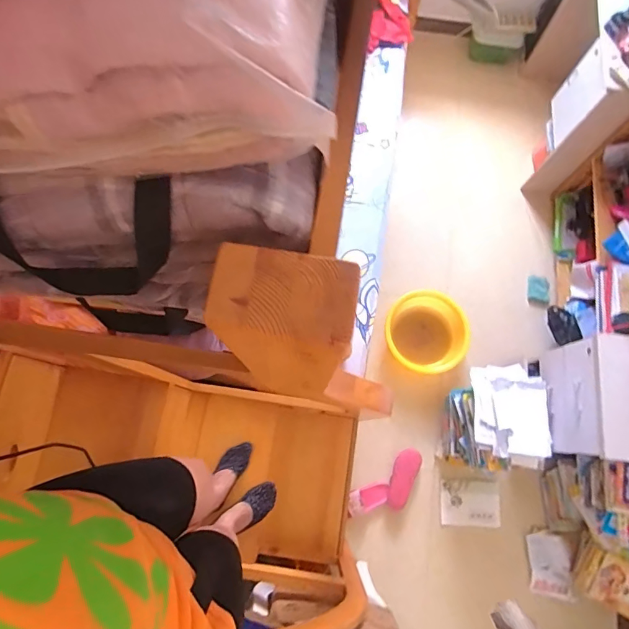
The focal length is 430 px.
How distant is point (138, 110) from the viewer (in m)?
0.274

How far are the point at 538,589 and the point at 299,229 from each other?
6.686 feet

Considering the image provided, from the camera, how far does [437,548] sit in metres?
1.717

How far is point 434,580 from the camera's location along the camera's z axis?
5.350 feet

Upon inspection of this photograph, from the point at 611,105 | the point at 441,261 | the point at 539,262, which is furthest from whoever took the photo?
the point at 441,261

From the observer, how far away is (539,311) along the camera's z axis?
2.041 meters

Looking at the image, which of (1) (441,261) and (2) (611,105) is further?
(1) (441,261)

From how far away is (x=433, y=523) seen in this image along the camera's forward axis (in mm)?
1812

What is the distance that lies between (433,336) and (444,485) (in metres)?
0.636

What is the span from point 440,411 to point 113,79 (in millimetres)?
1920

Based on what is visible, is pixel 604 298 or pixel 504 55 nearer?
pixel 604 298

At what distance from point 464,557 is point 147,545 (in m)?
1.657

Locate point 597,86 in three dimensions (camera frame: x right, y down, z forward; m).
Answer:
(1.118, -0.900, 1.683)

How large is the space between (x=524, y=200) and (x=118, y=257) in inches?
97.17

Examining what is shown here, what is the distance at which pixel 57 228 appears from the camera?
0.365 meters

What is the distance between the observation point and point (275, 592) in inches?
49.56

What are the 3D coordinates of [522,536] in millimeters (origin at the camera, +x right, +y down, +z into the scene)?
(884, 944, 1810)

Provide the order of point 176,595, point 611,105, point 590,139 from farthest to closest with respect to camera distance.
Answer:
point 590,139 > point 611,105 > point 176,595

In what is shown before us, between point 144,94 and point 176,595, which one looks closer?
point 144,94

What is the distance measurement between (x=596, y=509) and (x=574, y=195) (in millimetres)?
1417

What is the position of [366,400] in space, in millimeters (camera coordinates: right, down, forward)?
(119, 198, 980)

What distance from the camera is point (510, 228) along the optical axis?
2.374 meters

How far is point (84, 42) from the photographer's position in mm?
265
